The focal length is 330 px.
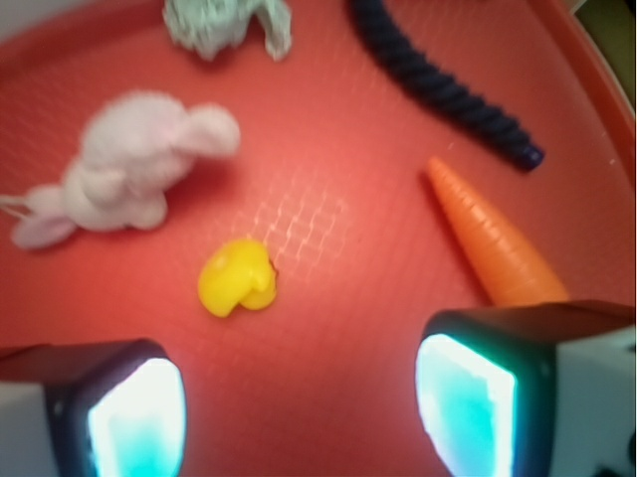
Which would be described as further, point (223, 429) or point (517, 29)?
point (517, 29)

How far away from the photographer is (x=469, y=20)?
0.617 ft

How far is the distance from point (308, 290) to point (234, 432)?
68 millimetres

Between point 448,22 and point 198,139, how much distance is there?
17.3 cm

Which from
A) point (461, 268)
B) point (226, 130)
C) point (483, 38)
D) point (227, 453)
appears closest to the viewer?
point (226, 130)

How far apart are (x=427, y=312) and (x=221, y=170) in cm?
11.8

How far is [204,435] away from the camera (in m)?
0.13

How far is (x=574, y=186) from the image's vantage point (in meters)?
0.18

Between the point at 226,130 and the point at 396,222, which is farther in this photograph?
the point at 396,222

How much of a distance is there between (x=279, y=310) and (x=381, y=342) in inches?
1.93

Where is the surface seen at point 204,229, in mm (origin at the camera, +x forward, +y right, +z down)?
(149, -44, -6)

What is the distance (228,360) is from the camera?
0.14 metres

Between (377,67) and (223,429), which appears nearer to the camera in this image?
(223,429)

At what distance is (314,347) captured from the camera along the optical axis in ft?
0.48

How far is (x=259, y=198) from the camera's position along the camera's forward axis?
15.4cm

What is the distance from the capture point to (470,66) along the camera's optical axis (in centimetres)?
18.1

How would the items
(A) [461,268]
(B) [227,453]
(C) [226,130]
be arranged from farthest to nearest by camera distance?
1. (A) [461,268]
2. (B) [227,453]
3. (C) [226,130]

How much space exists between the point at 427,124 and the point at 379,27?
5.6 cm

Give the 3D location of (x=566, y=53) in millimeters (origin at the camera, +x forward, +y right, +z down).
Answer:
(193, 173, -125)

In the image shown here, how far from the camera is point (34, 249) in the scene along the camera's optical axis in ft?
0.46

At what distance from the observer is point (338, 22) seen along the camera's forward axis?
6.93 inches

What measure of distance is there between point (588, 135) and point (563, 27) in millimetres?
77

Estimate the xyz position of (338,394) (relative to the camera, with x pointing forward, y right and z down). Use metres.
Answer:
(0.143, 0.016, 0.067)
